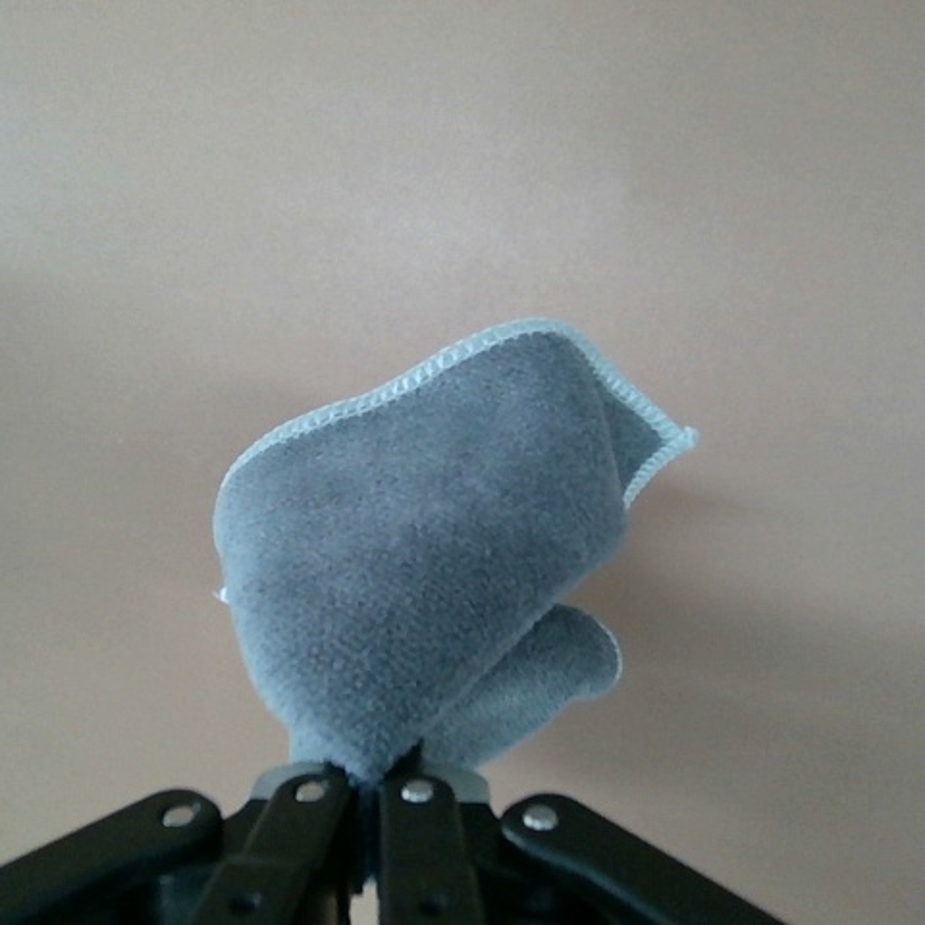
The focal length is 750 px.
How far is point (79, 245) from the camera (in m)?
0.447
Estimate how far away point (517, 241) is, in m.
0.401
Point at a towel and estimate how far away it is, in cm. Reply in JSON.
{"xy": [407, 530], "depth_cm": 14.3}
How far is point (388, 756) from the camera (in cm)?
12.9
